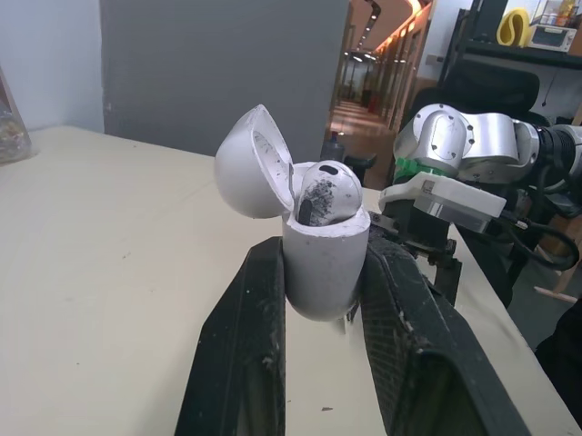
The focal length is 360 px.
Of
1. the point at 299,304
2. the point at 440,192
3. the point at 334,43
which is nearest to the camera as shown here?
the point at 299,304

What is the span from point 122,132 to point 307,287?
2.765 ft

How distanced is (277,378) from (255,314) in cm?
1.1

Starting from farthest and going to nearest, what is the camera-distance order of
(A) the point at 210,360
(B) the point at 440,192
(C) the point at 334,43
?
(C) the point at 334,43
(B) the point at 440,192
(A) the point at 210,360

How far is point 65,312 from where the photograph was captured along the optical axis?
0.823ft

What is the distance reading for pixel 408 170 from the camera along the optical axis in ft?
0.917

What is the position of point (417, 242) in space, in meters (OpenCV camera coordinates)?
(0.093, 0.017, 0.264)

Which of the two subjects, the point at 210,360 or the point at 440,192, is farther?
the point at 440,192

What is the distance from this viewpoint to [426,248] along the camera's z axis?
0.869 ft

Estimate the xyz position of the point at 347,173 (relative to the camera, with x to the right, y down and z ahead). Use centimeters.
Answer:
(1.3, -1.0, 8.1)

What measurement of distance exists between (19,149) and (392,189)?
53.0 centimetres

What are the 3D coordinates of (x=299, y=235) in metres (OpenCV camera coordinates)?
(0.002, 0.003, 0.076)

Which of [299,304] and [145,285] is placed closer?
[299,304]

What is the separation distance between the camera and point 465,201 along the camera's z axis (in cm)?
22.6

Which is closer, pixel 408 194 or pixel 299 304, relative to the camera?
pixel 299 304

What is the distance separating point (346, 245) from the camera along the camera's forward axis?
0.247ft

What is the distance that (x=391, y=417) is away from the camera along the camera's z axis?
0.067 m

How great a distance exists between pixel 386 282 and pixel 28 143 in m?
0.626

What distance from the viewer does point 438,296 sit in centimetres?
6.9

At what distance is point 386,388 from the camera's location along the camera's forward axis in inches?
2.72

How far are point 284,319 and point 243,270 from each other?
0.048 ft

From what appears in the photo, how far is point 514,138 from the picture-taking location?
0.982ft

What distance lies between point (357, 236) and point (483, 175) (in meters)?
0.280
